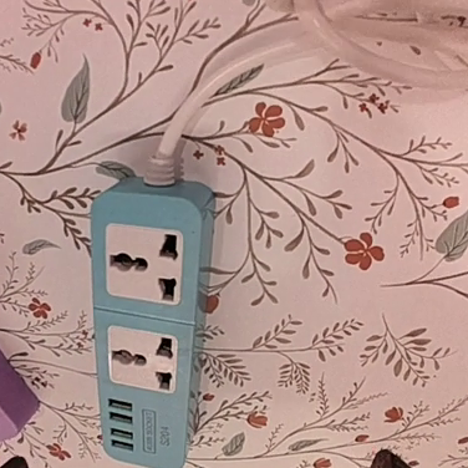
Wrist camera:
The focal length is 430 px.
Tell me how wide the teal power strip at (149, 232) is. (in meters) 0.050 m
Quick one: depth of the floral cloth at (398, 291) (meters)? 0.193 m
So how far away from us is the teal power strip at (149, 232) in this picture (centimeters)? 17.5 cm
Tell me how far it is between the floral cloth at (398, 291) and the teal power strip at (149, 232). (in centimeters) 12.3 cm
